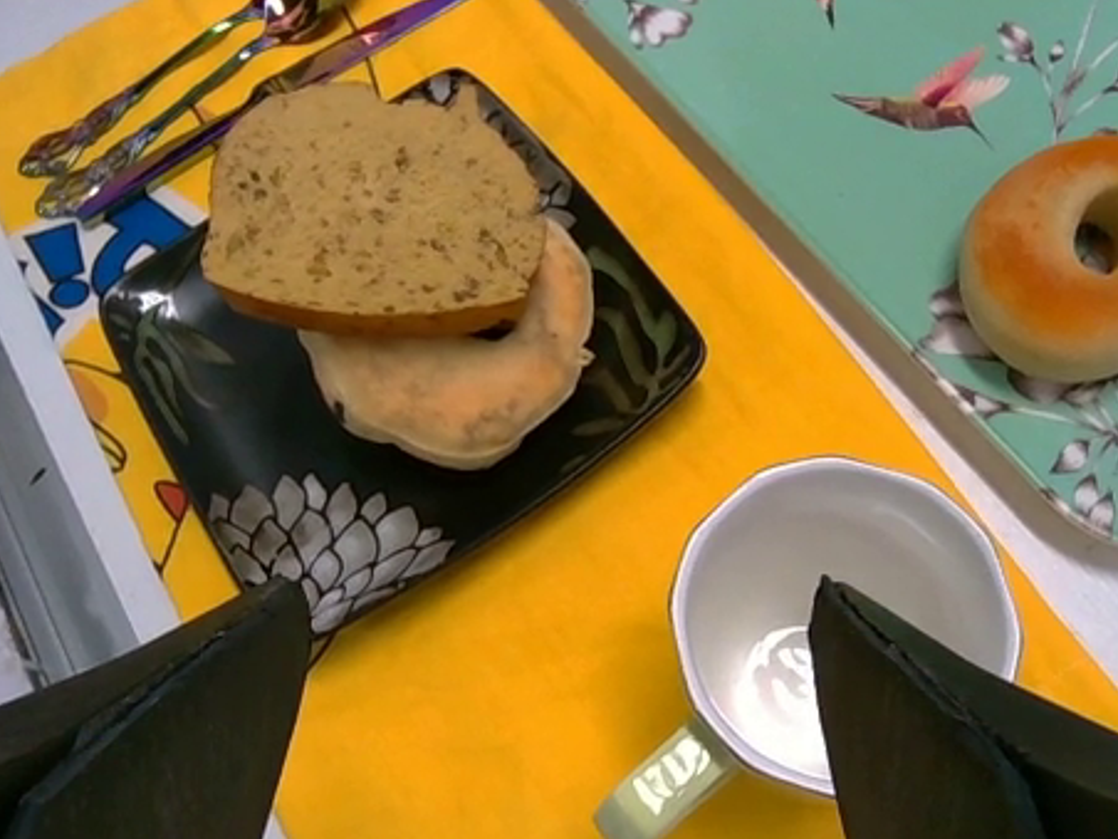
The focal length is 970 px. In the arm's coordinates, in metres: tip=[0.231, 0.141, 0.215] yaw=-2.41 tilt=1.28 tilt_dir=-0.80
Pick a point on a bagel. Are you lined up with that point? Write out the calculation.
Bagel: pixel (1062, 320)
Where the gripper would land if lowered straight down: (641, 766)
Offset right in the image ≈ 0.150 m
Offset up in the image ≈ 0.145 m
Image right, in the arm's axes = (cos(yaw), sin(yaw)) = (cos(-2.41), sin(-2.41)) = (-0.744, -0.668)
Image up, in the arm's axes = (-sin(yaw), cos(yaw)) = (0.668, -0.744)
Move = offset right * image right + offset up * image up = 0.150 * (-0.744, -0.668) + 0.145 * (0.668, -0.744) = (-0.015, -0.208) m
Target = tip + move = (0.231, 0.141) + (-0.015, -0.208) = (0.216, -0.067) m
Distance to move = sqrt((-0.015)^2 + (-0.208)^2) = 0.209 m
Lined up (within 0.02 m)? 0.209 >= 0.02, so no
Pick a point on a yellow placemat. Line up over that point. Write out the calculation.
Yellow placemat: pixel (481, 711)
Where the gripper would land if lowered straight down: (641, 766)
Offset right in the image ≈ -0.058 m
Offset up in the image ≈ 0.020 m
Image right, in the arm's axes = (cos(yaw), sin(yaw)) = (cos(-2.41), sin(-2.41)) = (-0.744, -0.668)
Image up, in the arm's axes = (-sin(yaw), cos(yaw)) = (0.668, -0.744)
Move = offset right * image right + offset up * image up = -0.058 * (-0.744, -0.668) + 0.020 * (0.668, -0.744) = (0.057, 0.024) m
Target = tip + move = (0.231, 0.141) + (0.057, 0.024) = (0.288, 0.165) m
Distance to move = sqrt(0.057^2 + 0.024^2) = 0.062 m
Lined up already (within 0.02 m)? 0.062 >= 0.02, so no
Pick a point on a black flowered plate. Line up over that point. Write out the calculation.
Black flowered plate: pixel (315, 506)
Where the gripper would land if lowered straight down: (641, 766)
Offset right in the image ≈ -0.126 m
Offset up in the image ≈ 0.097 m
Image right, in the arm's axes = (cos(yaw), sin(yaw)) = (cos(-2.41), sin(-2.41)) = (-0.744, -0.668)
Image up, in the arm's axes = (-sin(yaw), cos(yaw)) = (0.668, -0.744)
Move = offset right * image right + offset up * image up = -0.126 * (-0.744, -0.668) + 0.097 * (0.668, -0.744) = (0.159, 0.012) m
Target = tip + move = (0.231, 0.141) + (0.159, 0.012) = (0.390, 0.153) m
Distance to move = sqrt(0.159^2 + 0.012^2) = 0.159 m
Lined up already (within 0.02 m)? 0.159 >= 0.02, so no
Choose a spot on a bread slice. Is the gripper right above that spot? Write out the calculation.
Bread slice: pixel (369, 216)
Where the gripper would land if lowered straight down: (641, 766)
Offset right in the image ≈ -0.086 m
Offset up in the image ≈ 0.172 m
Image right, in the arm's axes = (cos(yaw), sin(yaw)) = (cos(-2.41), sin(-2.41)) = (-0.744, -0.668)
Image up, in the arm's axes = (-sin(yaw), cos(yaw)) = (0.668, -0.744)
Move = offset right * image right + offset up * image up = -0.086 * (-0.744, -0.668) + 0.172 * (0.668, -0.744) = (0.179, -0.071) m
Target = tip + move = (0.231, 0.141) + (0.179, -0.071) = (0.410, 0.070) m
Distance to move = sqrt(0.179^2 + (-0.071)^2) = 0.193 m
Lined up (within 0.02 m)? 0.193 >= 0.02, so no
